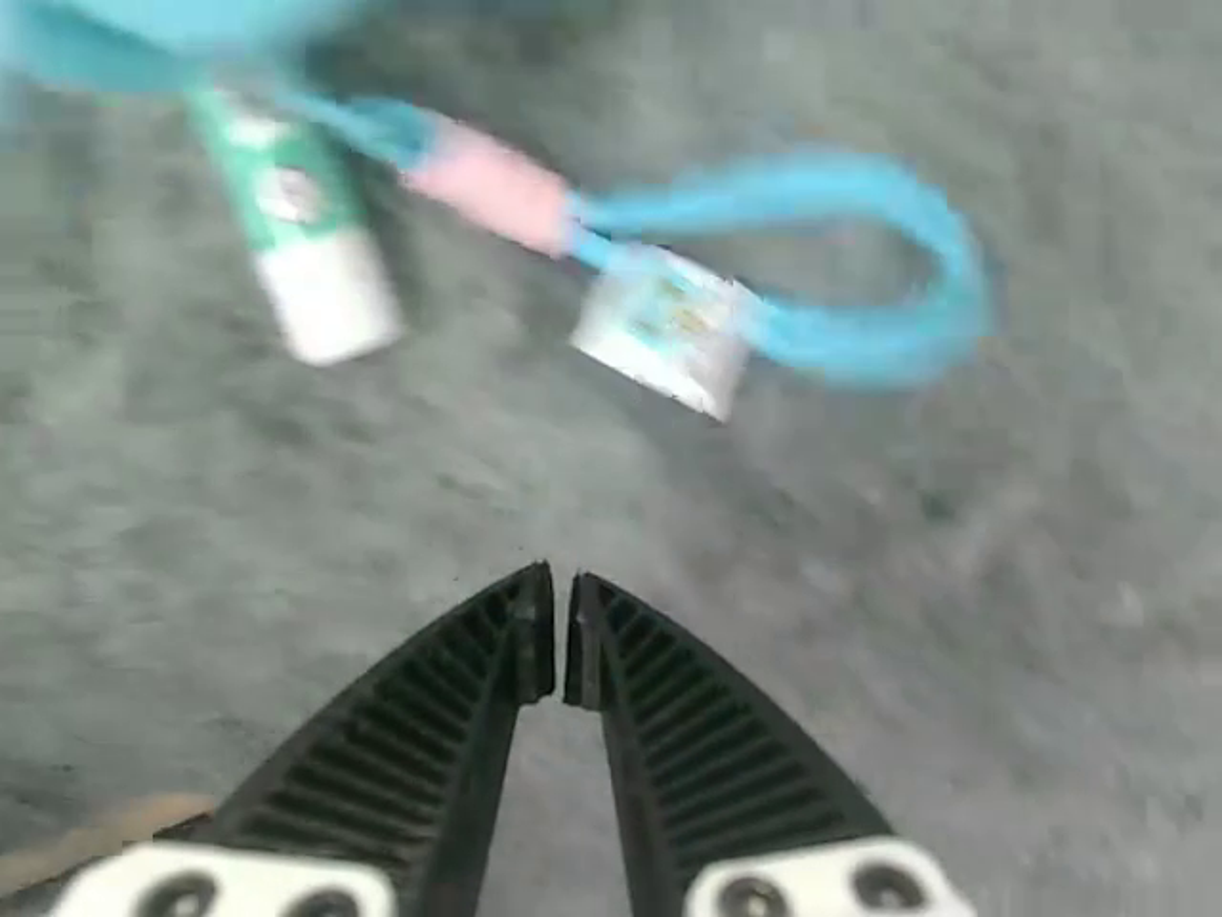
> Estimate the green-and-white stick's real width, not how big it looks in the image. (Unit: inches) Format: JSON
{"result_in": 0.9}
> Measure the straight-line distance from the cyan strap at (860, 287) to the green-and-white stick at (308, 251). (Unit: inches) Format: JSON
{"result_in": 4.5}
> Distance from camera: which is greater, the cyan strap or the green-and-white stick? Format: JSON
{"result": "cyan strap"}
> length the green-and-white stick please
(Unit: inches) Format: JSON
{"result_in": 2.1}
